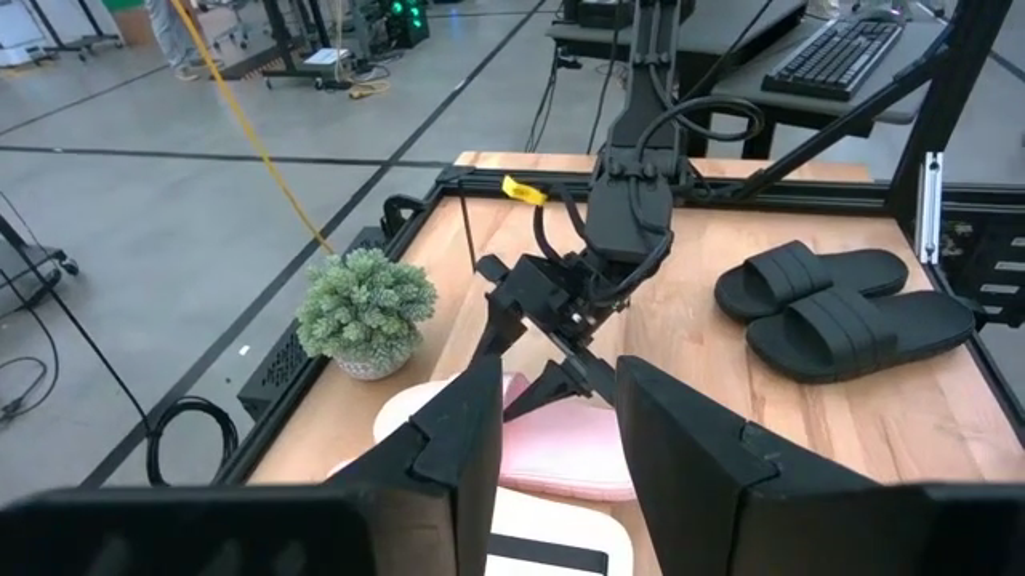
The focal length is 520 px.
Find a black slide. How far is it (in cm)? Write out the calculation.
Pixel: (785, 272)
Edges: (715, 292), (898, 256)
Size in pixels = √((898 − 715)² + (292 − 256)²) = 187 px
Real size ≈ 23.8 cm
Distance from the camera = focal length × real size ÷ size in pixels = 520 × 23.8 ÷ 187 = 66.2 cm
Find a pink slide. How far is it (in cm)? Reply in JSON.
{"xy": [564, 461], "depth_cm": 42.5}
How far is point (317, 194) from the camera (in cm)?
286.2
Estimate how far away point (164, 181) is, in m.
3.179
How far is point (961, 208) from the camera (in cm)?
74.0
